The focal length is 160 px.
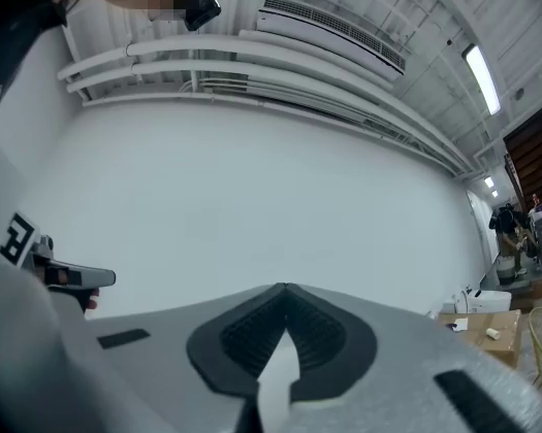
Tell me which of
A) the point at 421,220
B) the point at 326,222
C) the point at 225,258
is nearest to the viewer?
the point at 225,258

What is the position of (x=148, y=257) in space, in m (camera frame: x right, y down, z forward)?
(-0.660, 0.223, 0.719)

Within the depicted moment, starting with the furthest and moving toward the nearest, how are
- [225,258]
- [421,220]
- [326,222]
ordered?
[421,220] > [326,222] > [225,258]

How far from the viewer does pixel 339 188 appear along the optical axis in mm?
1109

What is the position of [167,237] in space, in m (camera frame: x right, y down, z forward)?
(-0.564, 0.119, 0.776)

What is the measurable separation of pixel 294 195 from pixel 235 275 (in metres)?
0.608

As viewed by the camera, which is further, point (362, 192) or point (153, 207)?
point (362, 192)

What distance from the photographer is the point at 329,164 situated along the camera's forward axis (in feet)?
3.862

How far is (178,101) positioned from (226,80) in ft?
1.652

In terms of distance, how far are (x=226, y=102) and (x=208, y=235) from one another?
3.962 feet

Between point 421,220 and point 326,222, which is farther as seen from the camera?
point 421,220

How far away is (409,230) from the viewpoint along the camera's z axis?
1.133 metres

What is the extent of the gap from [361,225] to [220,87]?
64.36 inches

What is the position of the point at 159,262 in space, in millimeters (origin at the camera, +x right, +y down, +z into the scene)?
(-589, 245, 725)

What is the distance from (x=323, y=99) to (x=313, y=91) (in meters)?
0.129

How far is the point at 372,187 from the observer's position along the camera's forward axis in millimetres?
1200

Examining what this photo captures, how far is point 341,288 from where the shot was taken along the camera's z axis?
85.3cm

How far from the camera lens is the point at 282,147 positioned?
1.136m

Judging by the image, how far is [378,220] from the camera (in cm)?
108.7

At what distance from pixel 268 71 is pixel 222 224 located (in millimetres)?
1145

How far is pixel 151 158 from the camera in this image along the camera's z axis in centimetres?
91.0

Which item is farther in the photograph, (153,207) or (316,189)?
(316,189)

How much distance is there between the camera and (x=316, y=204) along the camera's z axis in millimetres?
1018
